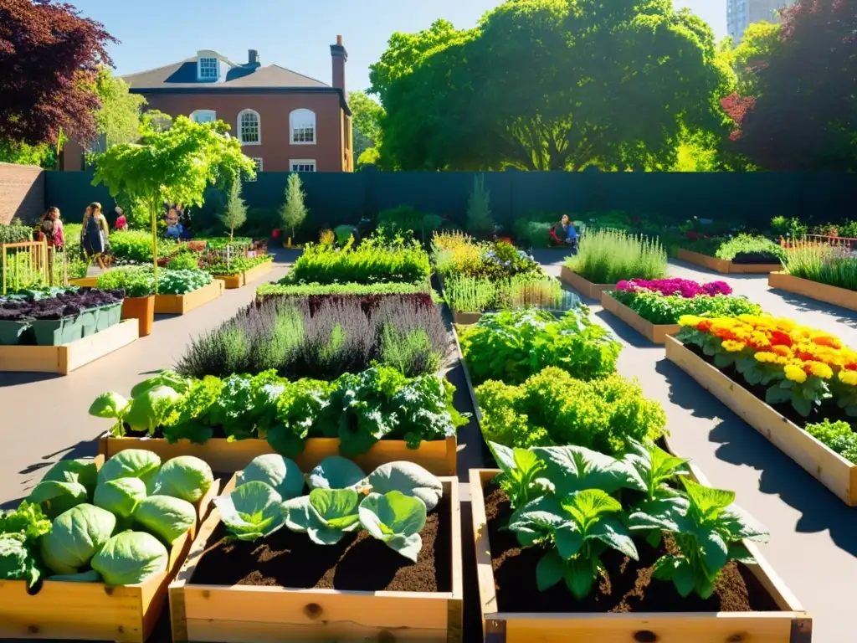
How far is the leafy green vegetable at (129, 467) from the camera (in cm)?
368.0
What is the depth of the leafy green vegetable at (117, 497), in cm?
333.4
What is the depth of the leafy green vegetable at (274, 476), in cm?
371.0
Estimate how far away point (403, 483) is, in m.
3.631
